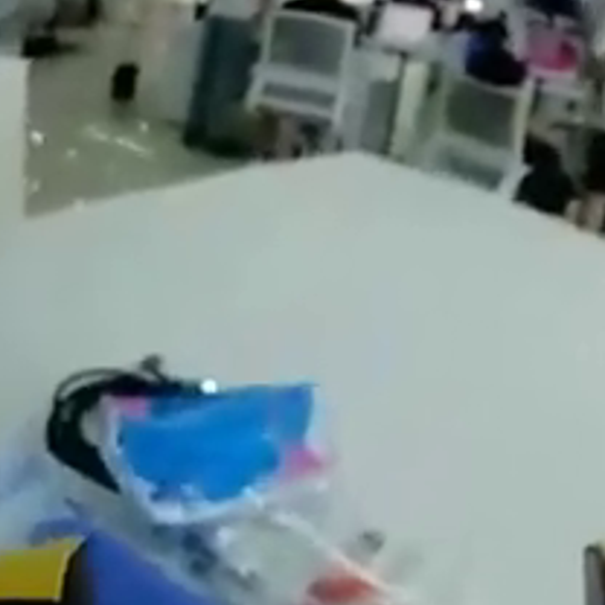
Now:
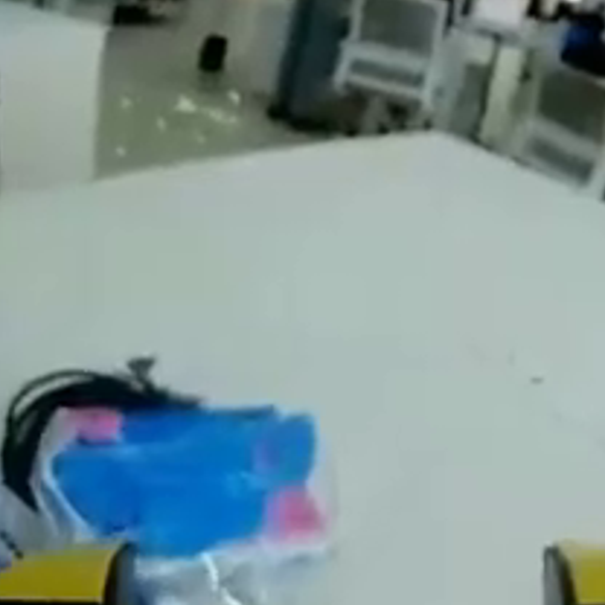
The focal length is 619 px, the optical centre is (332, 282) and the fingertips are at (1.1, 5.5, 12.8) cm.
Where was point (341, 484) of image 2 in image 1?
[340, 436]
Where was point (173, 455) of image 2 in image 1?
[197, 423]
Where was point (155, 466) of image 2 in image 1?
[186, 432]
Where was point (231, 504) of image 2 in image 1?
[252, 457]
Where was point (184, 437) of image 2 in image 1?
[203, 409]
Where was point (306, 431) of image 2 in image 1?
[305, 397]
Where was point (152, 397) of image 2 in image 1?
[167, 385]
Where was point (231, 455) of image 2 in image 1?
[245, 420]
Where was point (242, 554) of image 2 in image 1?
[267, 494]
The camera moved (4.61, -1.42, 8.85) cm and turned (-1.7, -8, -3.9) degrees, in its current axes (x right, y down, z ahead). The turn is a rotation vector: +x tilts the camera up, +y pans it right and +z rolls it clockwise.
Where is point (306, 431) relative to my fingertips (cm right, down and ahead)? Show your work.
In image 1: (305, 397)
Lens distortion: small
Without the rotation = (305, 397) rotated by (1.7, 8, 3.9) degrees = (384, 379)
Shift in x = 384 - 306 = 78 px
Pixels from centre = 384 - 332 = 52 px
Depth = (focal length · move right - pixels from centre · move ahead) / shift = (619 · 4.61 - 52 · 8.85) / 78 = (2853.59 - 460.2) / 78 = 2393.39 / 78 = 30.7 cm
Right of the camera = (x - centre x) · depth / focal length = (306 - 332) · 30.7 / 619 = -1.3 cm
Down from the camera = (y - centre y) · depth / focal length = (431 - 282) · 30.7 / 619 = 7.4 cm
From the fingertips = (right, down, depth) - fingertips = (-1.3, 7.4, 30.7) - (1.1, 5.5, 12.8) = (-2.4, 1.9, 17.9) cm
Would the fingertips close on that exact spot? no
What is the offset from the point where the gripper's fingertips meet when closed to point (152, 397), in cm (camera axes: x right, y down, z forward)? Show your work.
In image 1: (167, 385)
Lens distortion: small
Without the rotation = (167, 385) rotated by (1.7, 8, 3.9) degrees = (252, 355)
Shift in x = 252 - 152 = 100 px
Pixels from centre = 252 - 332 = -80 px
Depth = (focal length · move right - pixels from centre · move ahead) / shift = (619 · 4.61 - (-80) · 8.85) / 100 = (2853.59 - (-708)) / 100 = 3561.59 / 100 = 35.6 cm
Right of the camera ≈ -10.8 cm
Down from the camera ≈ 6.9 cm
From the fingertips = (right, down, depth) - fingertips = (-10.8, 6.9, 35.6) - (1.1, 5.5, 12.8) = (-11.9, 1.4, 22.8) cm
Would the fingertips close on that exact spot? no
